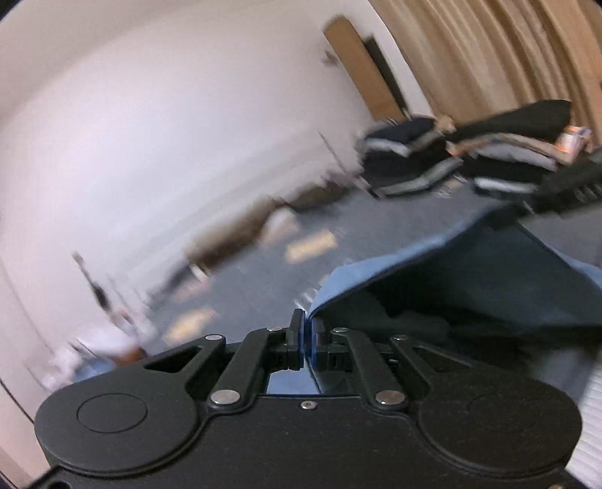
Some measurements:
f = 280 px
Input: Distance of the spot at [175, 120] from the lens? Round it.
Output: Close to 167cm.
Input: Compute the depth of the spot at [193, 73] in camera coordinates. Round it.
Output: 165cm from the camera.
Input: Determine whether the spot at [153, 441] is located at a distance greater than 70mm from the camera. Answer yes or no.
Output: no
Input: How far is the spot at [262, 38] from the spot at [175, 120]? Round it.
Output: I'd say 98cm.
